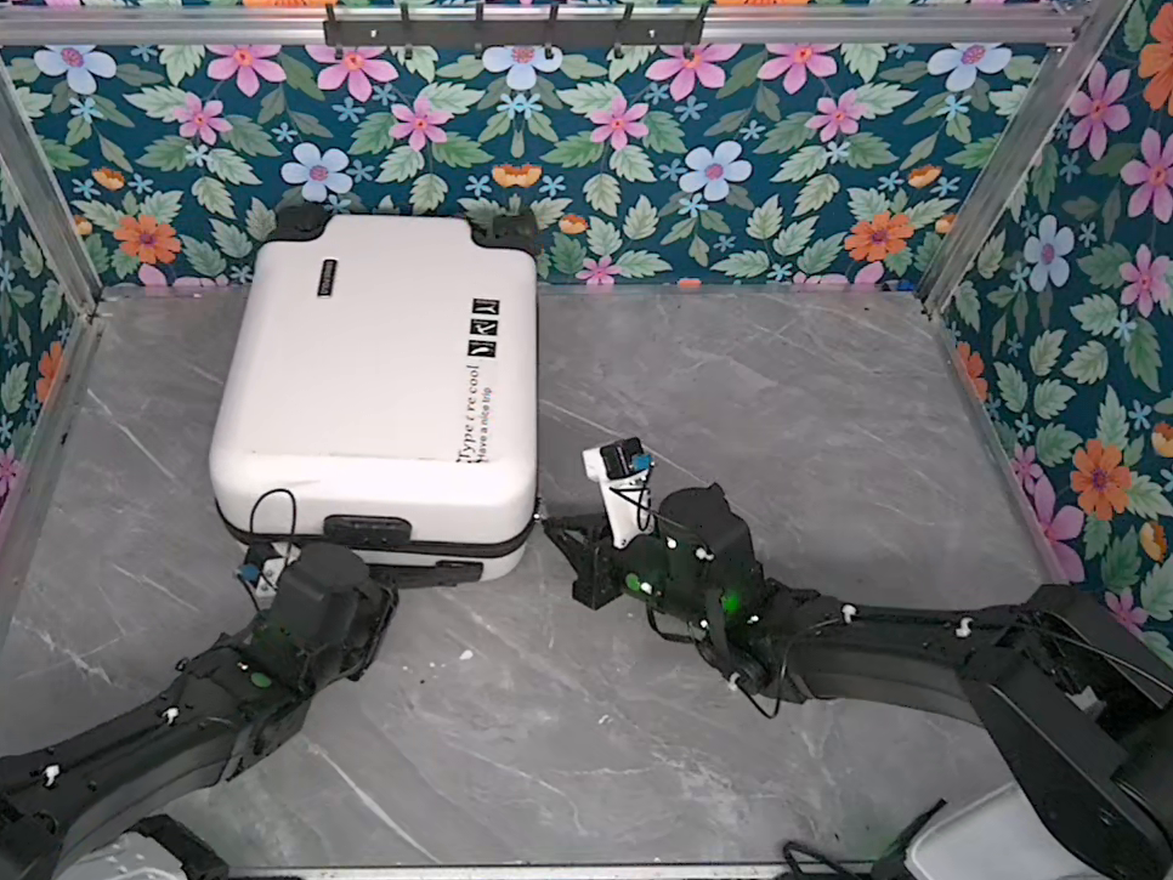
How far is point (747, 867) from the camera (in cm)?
78.2
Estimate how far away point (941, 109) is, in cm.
104.6
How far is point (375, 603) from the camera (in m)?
0.709
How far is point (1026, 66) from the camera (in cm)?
99.8
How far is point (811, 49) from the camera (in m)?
0.988
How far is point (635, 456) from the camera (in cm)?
77.3
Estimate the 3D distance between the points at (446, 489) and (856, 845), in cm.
48.6
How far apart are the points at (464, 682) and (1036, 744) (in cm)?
54.0
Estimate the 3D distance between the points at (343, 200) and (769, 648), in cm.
75.4
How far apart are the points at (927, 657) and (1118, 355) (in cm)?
59.4
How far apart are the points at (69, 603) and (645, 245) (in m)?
0.826
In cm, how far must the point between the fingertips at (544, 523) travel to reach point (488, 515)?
8.4
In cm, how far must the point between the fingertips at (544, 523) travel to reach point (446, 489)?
13.1
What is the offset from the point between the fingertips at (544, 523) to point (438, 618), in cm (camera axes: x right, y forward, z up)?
-10.6, 5.5, -10.8
